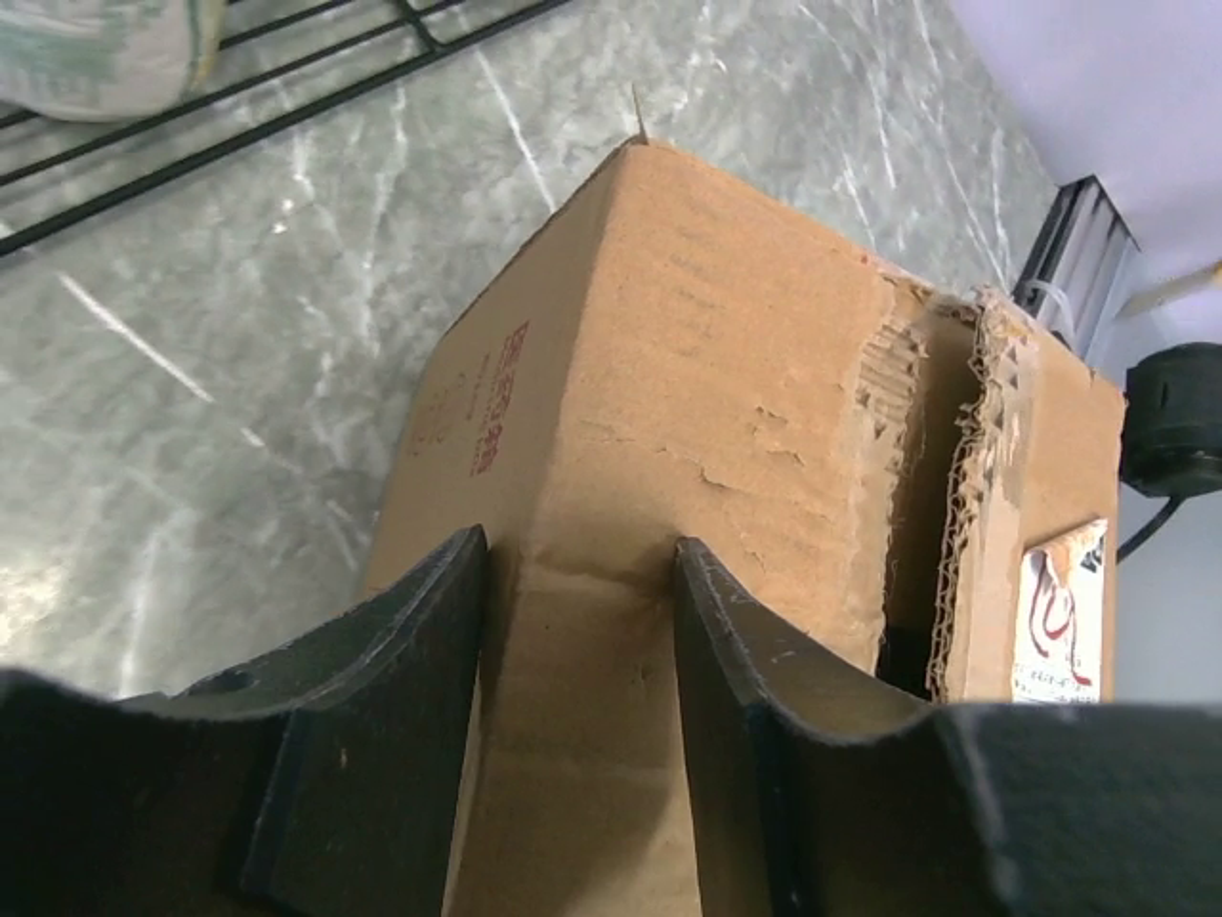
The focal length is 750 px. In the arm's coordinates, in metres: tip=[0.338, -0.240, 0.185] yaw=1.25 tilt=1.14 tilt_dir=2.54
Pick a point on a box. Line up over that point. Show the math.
Box: at (690, 362)
Spot straight below the gripper: (578, 552)
Error right in the image ≈ 0.018 m
Error up in the image ≈ 0.039 m
Image right, in the arm's axes = (cos(yaw), sin(yaw)) = (cos(1.25), sin(1.25)) = (0.315, 0.949)
Image up, in the arm's axes = (-sin(yaw), cos(yaw)) = (-0.949, 0.315)
Move = error right · image right + error up · image up = 0.018 · (0.315, 0.949) + 0.039 · (-0.949, 0.315) = (-0.031, 0.029) m
Goal = tip + move = (0.338, -0.240) + (-0.031, 0.029) = (0.307, -0.211) m
Distance to move = √((-0.031)² + 0.029²) = 0.042 m
Lined up before the move (within 0.02 m)? 0.042 ≥ 0.02, so no
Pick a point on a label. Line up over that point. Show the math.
Label: at (1058, 621)
Spot straight below the gripper: (578, 552)
Error right in the image ≈ 0.144 m
Error up in the image ≈ -0.014 m
Image right, in the arm's axes = (cos(yaw), sin(yaw)) = (cos(1.25), sin(1.25)) = (0.315, 0.949)
Image up, in the arm's axes = (-sin(yaw), cos(yaw)) = (-0.949, 0.315)
Move = error right · image right + error up · image up = 0.144 · (0.315, 0.949) + (-0.014) · (-0.949, 0.315) = (0.059, 0.132) m
Goal = tip + move = (0.338, -0.240) + (0.059, 0.132) = (0.397, -0.108) m
Distance to move = √(0.059² + 0.132²) = 0.145 m
Lined up before the move (within 0.02 m)? 0.145 ≥ 0.02, so no
